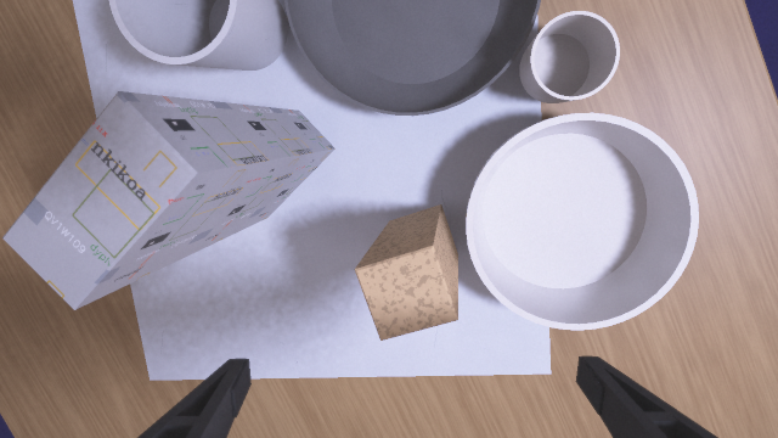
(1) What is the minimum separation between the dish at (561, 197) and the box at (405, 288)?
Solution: 0.009m.
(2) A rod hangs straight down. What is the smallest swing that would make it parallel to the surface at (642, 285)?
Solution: 5°.
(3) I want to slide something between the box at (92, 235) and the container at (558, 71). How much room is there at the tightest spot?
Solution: 0.109m.
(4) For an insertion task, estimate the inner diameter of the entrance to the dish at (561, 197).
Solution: 0.099m.
